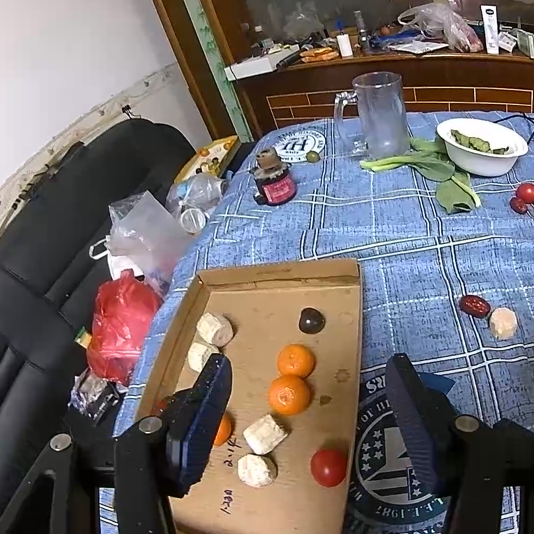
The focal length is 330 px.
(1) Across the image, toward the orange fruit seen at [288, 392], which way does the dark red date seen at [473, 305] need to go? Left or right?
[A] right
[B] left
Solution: [B] left
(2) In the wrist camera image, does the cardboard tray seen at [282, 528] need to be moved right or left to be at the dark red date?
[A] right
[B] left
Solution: [A] right
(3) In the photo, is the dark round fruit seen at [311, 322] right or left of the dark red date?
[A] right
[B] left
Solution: [B] left
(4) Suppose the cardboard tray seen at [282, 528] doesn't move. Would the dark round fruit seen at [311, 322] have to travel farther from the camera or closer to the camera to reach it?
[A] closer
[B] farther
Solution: [A] closer
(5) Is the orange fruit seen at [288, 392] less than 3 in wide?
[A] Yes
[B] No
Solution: [A] Yes
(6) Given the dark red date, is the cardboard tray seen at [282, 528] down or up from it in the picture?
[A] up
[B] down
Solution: [B] down
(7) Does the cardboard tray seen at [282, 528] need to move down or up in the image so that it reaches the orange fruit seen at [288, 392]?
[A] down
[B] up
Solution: [B] up
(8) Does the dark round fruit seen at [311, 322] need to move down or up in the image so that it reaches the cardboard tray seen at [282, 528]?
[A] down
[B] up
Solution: [A] down
